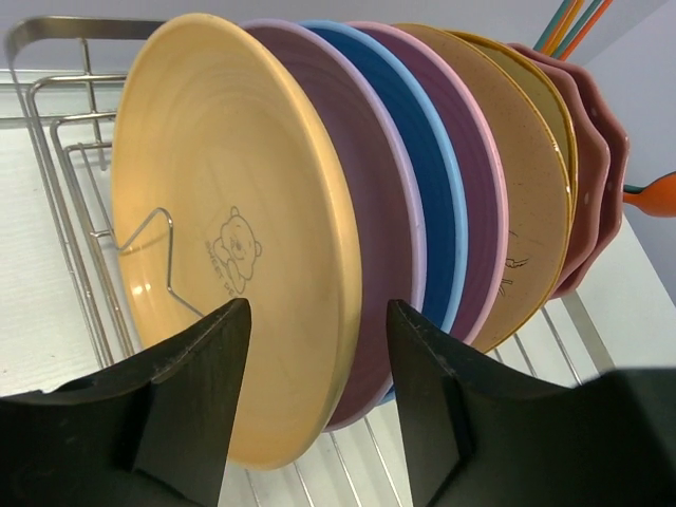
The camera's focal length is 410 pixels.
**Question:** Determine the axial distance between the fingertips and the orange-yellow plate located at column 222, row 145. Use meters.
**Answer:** It's 0.073 meters.

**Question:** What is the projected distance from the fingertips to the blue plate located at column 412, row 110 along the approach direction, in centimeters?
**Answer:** Close to 5.7 centimeters.

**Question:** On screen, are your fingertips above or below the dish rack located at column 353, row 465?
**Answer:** In the 2D image, the fingertips are above the dish rack located at column 353, row 465.

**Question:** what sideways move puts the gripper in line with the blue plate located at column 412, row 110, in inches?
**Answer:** Around 1.3 inches to the right.

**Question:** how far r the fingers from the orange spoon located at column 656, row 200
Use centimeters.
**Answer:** That's about 27.1 centimeters.

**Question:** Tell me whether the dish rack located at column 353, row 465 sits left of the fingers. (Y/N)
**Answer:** N

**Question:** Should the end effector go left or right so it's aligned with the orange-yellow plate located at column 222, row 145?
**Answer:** Pretty sure it's left.

